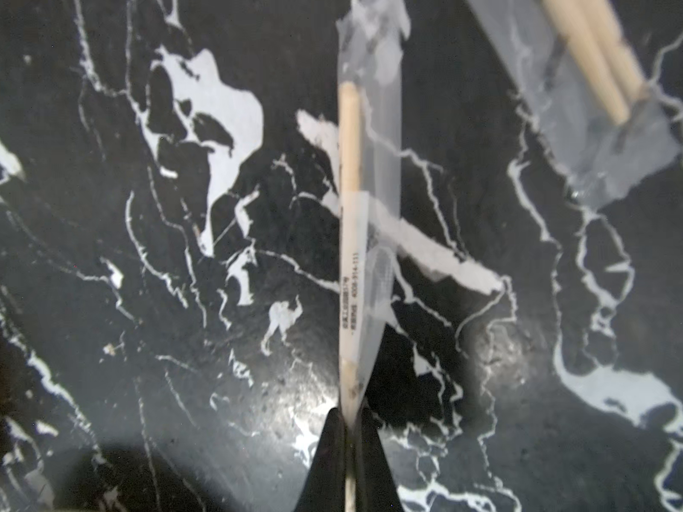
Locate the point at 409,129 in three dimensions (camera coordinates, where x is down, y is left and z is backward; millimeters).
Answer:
(-32, -19, -78)

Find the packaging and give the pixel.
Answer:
(382,146)

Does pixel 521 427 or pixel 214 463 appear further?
pixel 214 463

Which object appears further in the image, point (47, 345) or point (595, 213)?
point (47, 345)

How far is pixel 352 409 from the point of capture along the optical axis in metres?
0.088

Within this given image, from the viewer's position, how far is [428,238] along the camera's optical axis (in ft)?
0.271

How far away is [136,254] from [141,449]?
79 millimetres

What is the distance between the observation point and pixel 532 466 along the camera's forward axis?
0.089 meters

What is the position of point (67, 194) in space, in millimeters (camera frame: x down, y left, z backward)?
(-20, 97, -106)

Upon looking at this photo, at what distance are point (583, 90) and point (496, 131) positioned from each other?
21 mm

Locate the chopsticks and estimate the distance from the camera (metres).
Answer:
(349,146), 0.080 metres

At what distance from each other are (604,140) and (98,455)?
0.697 ft

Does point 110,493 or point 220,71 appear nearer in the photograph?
point 220,71

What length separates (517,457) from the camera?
0.089 metres

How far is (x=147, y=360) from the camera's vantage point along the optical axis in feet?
0.373

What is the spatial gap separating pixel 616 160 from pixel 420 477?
107 millimetres

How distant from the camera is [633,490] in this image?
8.4 centimetres

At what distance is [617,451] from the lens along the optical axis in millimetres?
83

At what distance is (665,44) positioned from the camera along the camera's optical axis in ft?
0.207
